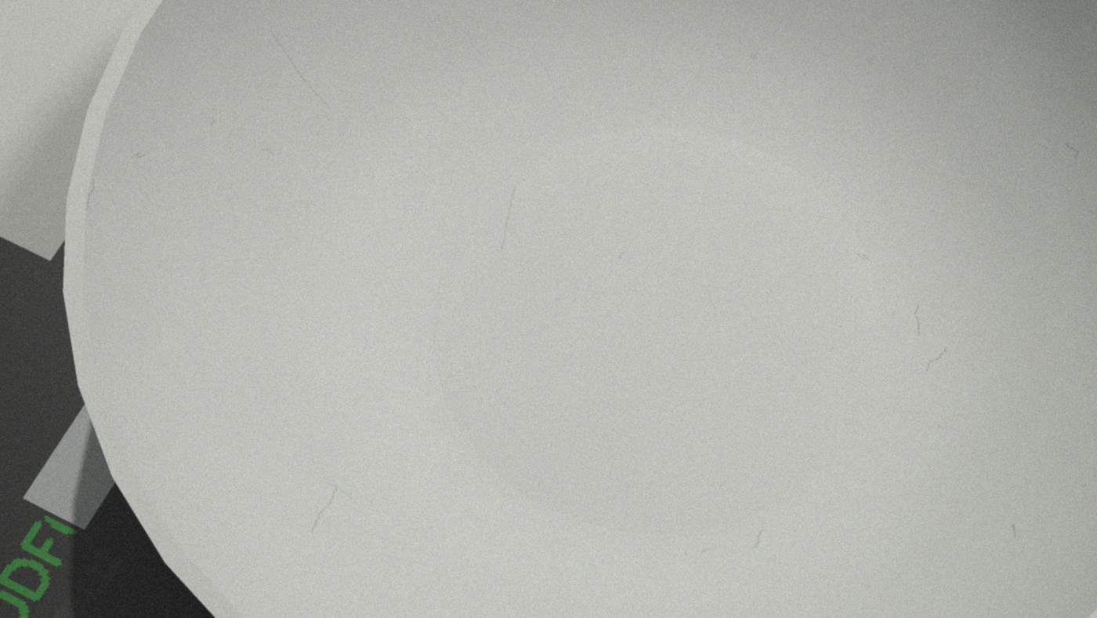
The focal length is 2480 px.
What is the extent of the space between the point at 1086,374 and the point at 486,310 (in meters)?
0.099

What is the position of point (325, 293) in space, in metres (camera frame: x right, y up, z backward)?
(-0.037, 0.003, -0.415)

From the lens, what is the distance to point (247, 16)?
1.355 feet

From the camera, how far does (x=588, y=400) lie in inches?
16.12

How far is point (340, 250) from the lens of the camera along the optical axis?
0.419m

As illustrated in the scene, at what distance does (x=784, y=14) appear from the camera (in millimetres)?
433

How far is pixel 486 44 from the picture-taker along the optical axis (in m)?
0.433

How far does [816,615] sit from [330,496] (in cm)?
7.9

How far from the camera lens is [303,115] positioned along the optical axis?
0.420 metres

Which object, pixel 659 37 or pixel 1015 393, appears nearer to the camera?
pixel 1015 393

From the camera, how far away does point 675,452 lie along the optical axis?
40.5 centimetres

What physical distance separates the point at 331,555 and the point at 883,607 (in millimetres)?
86

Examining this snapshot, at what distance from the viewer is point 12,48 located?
44.7 centimetres

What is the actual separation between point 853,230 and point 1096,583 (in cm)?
8.6

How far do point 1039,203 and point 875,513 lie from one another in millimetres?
59

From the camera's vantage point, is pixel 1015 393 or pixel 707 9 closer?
pixel 1015 393

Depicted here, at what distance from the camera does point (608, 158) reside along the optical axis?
0.429 meters

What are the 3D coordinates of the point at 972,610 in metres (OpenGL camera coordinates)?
(0.064, -0.046, -0.375)

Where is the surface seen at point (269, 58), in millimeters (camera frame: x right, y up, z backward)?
(-47, 42, -417)
